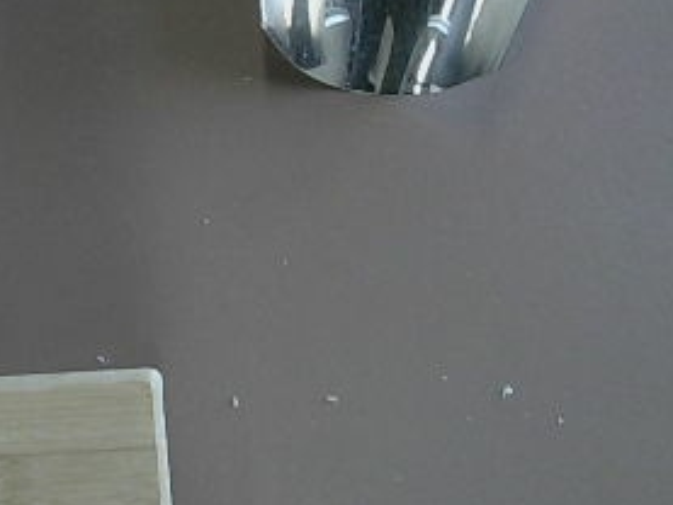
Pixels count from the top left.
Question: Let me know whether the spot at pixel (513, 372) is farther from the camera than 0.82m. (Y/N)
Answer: N.

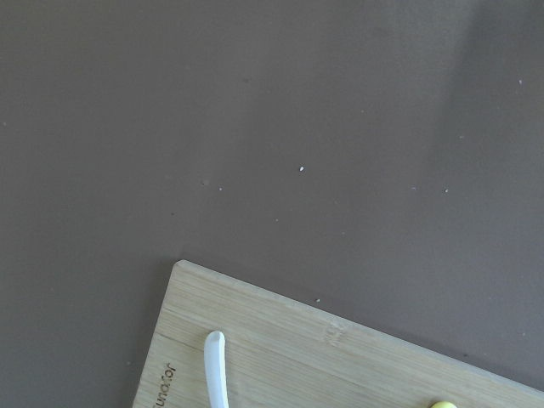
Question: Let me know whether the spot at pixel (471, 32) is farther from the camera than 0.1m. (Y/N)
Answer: Y.

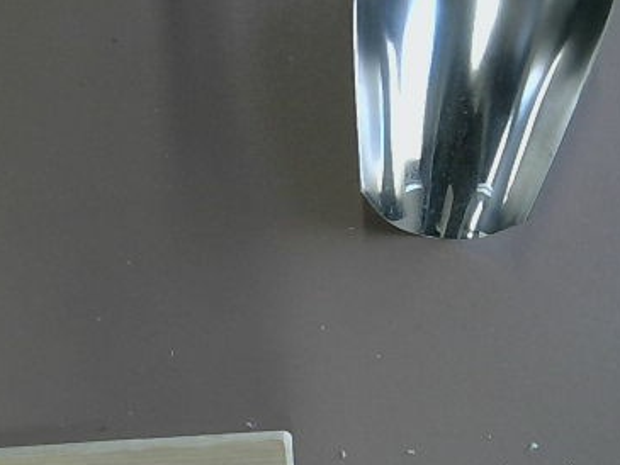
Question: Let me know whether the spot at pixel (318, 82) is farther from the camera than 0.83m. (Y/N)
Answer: N.

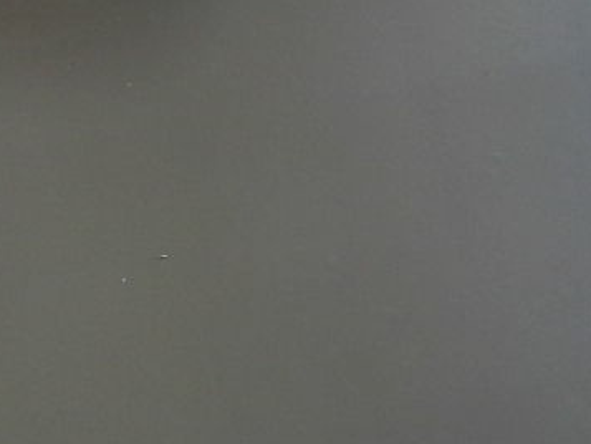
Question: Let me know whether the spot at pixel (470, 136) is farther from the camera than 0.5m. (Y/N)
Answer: N.

